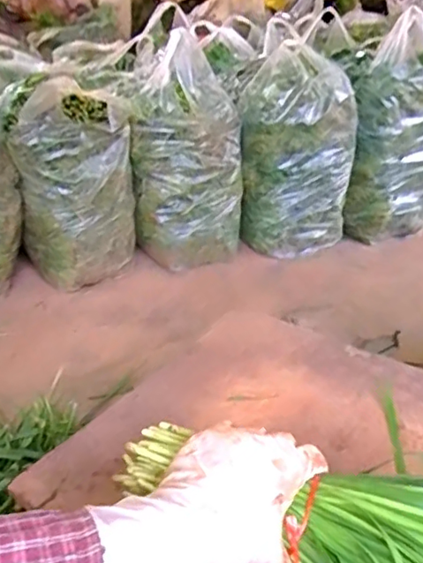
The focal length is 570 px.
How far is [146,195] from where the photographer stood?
1.568 m

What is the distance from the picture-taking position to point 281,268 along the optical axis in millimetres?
1749

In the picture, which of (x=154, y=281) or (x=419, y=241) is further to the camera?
(x=419, y=241)

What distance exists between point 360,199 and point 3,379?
3.843ft

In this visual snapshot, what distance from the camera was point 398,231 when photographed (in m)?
1.842

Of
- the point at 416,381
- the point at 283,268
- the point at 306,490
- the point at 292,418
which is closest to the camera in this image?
the point at 306,490

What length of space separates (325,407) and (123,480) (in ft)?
1.007

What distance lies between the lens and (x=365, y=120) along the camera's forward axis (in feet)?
5.630

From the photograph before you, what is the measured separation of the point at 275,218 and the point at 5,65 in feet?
2.846

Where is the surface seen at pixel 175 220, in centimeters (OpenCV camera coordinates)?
(-10.1, -16.7, 157.8)

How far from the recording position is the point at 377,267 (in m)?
1.753

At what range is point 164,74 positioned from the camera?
1457 mm

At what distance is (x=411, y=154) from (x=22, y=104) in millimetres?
1119

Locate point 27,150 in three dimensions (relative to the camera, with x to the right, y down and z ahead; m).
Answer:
(-0.436, -0.309, 1.347)

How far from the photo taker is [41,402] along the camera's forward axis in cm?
89.6

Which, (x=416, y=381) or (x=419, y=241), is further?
(x=419, y=241)

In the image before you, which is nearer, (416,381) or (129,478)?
(129,478)

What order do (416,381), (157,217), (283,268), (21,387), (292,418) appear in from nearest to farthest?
(292,418), (416,381), (21,387), (157,217), (283,268)

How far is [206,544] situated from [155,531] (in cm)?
3.1

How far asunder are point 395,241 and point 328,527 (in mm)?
1646

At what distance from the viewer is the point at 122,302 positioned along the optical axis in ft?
5.085

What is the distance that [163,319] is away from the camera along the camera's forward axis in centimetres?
143.6

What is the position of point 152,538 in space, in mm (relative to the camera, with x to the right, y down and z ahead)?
(-33, 143, 303)
